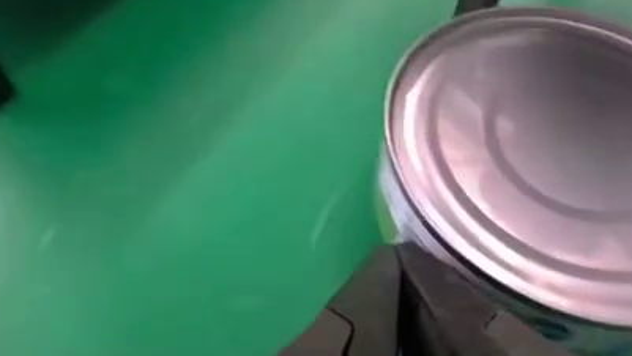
The spot at [500, 243] is how far from the camera? Round it. Roughly 4 in from the viewpoint.
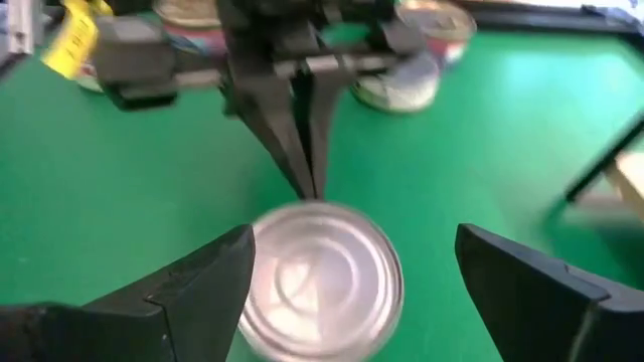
The spot at [464, 132] is how far from the camera? Round it. Roughly 12 in from the viewpoint.
